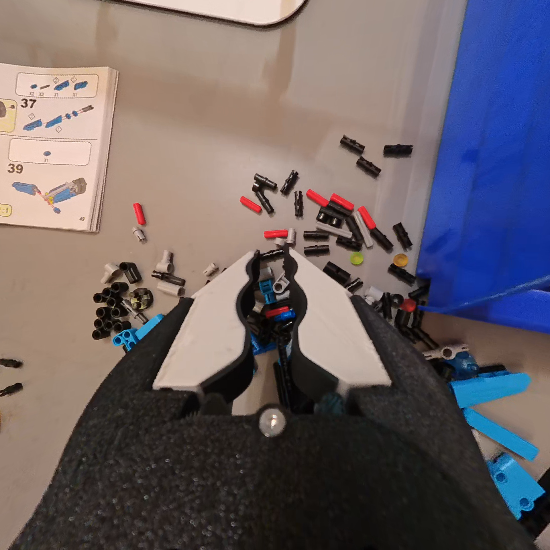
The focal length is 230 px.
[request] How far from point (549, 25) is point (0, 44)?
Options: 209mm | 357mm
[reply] 357mm
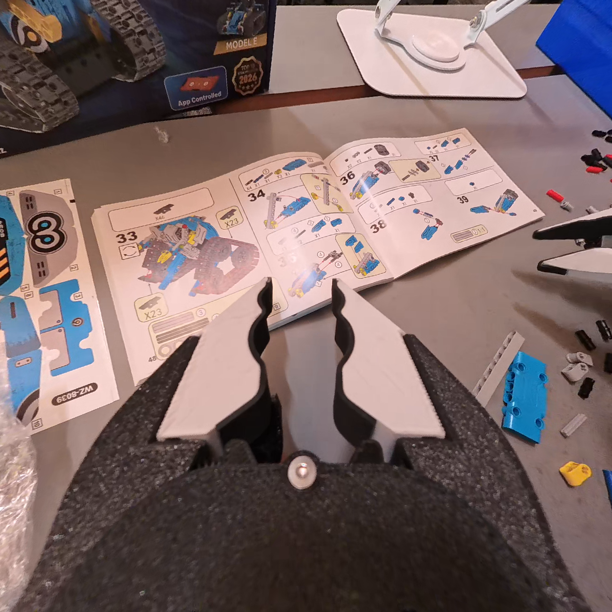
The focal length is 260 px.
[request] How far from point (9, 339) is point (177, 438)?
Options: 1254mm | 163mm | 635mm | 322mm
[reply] 163mm
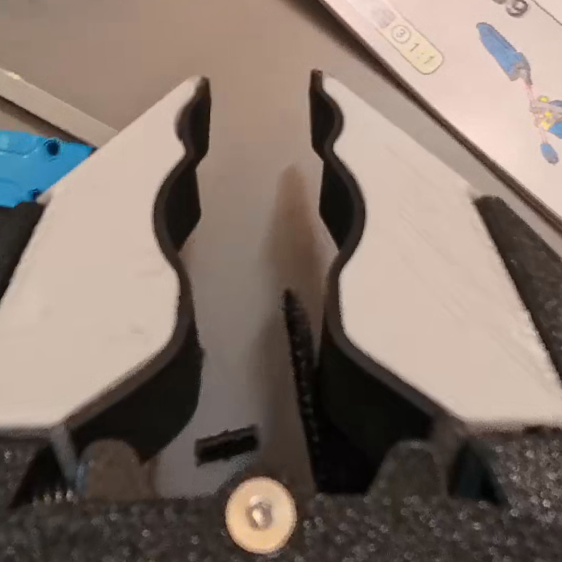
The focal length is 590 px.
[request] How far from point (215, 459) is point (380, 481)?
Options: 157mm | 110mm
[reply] 110mm
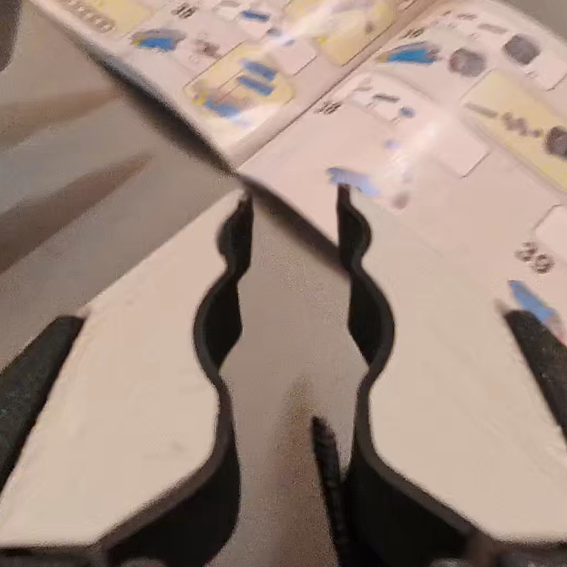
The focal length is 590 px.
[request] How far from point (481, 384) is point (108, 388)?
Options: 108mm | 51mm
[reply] 51mm
